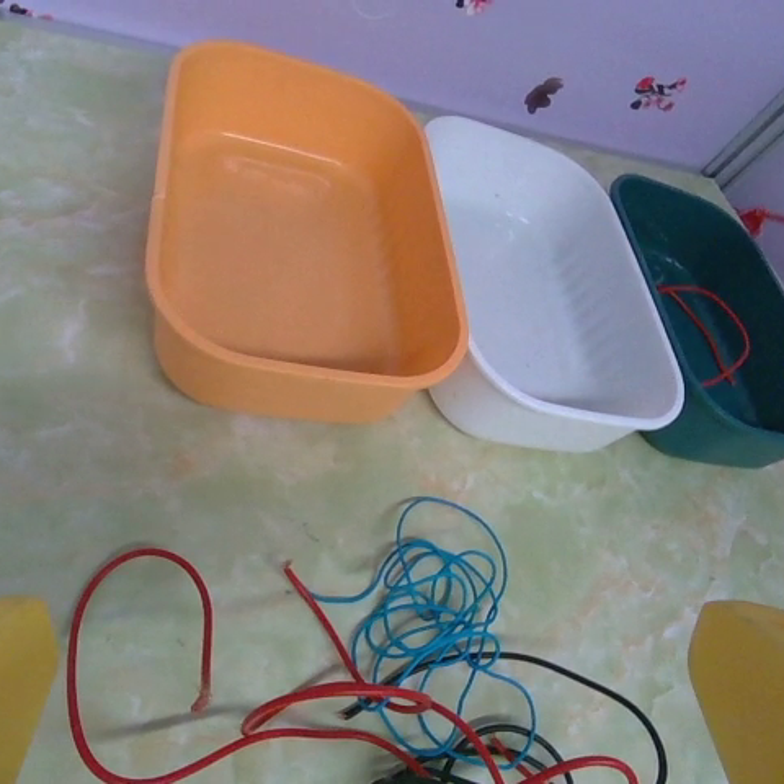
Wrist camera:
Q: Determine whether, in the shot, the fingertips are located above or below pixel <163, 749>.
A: Above.
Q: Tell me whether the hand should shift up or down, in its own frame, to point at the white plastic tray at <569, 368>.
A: down
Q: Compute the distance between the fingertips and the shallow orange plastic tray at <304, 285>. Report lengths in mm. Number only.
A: 320
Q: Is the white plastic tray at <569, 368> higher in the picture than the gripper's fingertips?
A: Yes.
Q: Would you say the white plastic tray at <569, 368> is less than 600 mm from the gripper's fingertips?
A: Yes.
